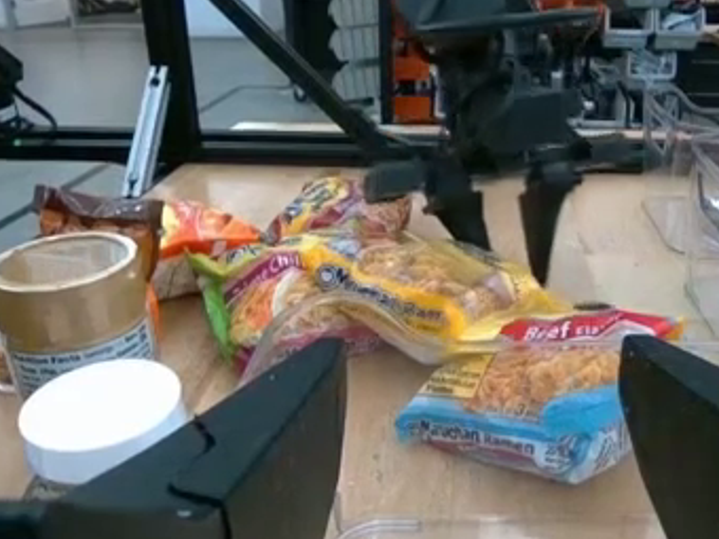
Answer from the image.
**As seen in the photo, which lies farther from the camera: point <544, 364> or point <11, 1>? Tell me briefly.**
Farther: point <11, 1>

**For my depth test, please say which of point <531, 252> and point <658, 176> is the farther object. Answer in a sentence.**
Point <658, 176>, it's more distant.

**Point <305, 447> vs point <37, 307>: is the first one farther from the camera? Return a boolean.**
False

**Estimate the camera's range to point <39, 20>. Tell me briefly.**
Maybe 477.6 cm.

**How far apart are point <531, 252> and point <39, 20> in real space, point to point? Tell me briefly.**
About 515.8 cm apart.

